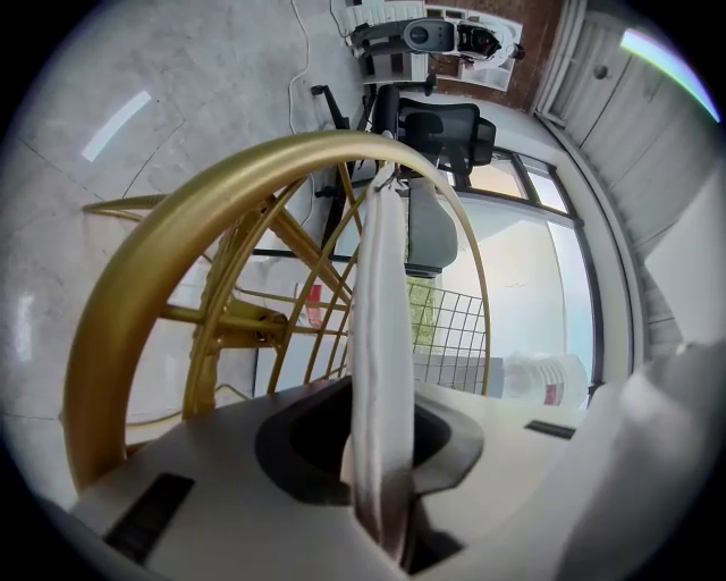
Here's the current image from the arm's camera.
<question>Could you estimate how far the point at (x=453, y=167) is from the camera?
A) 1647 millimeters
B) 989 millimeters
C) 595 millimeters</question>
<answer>B</answer>
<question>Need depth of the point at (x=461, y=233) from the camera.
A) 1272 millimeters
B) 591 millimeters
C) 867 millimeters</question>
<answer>A</answer>
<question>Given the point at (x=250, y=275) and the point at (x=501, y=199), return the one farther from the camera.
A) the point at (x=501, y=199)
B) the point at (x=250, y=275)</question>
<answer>A</answer>
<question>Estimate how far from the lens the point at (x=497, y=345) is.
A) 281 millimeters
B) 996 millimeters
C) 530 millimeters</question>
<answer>B</answer>
